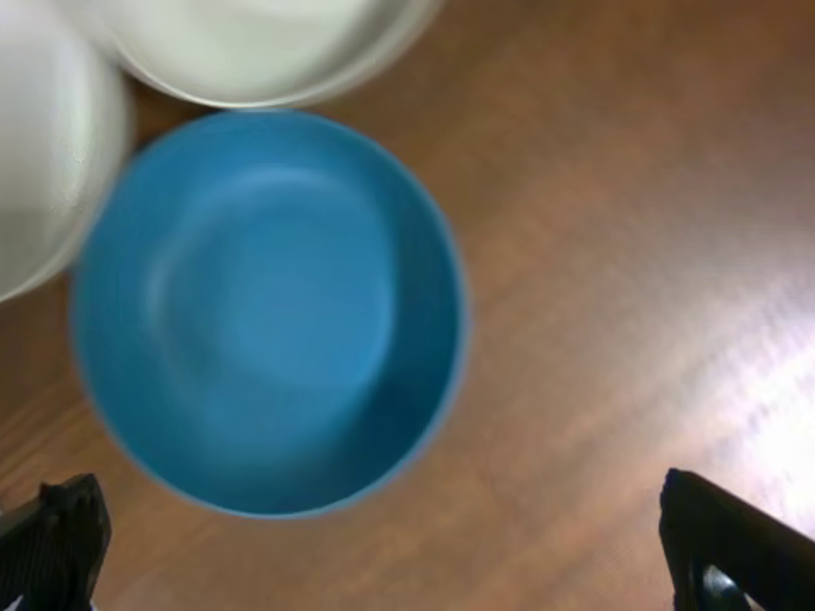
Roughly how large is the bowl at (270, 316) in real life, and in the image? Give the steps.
Physical size ≈ 20.5 cm
Edge pixels: (182, 492), (364, 137)
Size in the image = √((364 − 182)² + (492 − 137)²) = 399 px
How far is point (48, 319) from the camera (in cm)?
33.9
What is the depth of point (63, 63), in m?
0.33
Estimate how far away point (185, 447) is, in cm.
31.1
